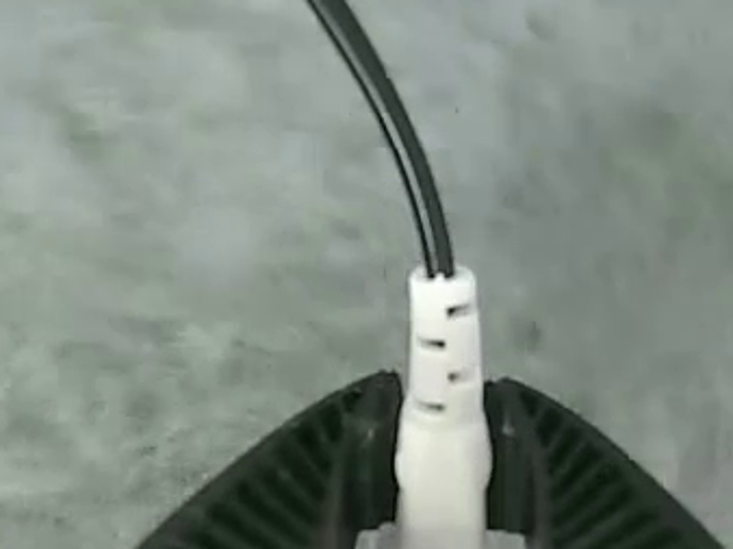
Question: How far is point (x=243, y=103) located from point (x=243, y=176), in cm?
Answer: 1.2 centimeters

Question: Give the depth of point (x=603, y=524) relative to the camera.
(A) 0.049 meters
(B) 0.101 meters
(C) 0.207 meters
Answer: (B)

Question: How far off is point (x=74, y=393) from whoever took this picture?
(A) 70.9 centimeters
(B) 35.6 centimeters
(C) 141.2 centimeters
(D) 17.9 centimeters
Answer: (D)

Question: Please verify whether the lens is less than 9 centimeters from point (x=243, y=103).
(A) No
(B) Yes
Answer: (A)

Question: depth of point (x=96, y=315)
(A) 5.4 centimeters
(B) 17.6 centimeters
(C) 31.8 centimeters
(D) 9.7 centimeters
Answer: (B)

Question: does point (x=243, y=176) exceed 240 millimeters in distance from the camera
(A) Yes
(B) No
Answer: (B)

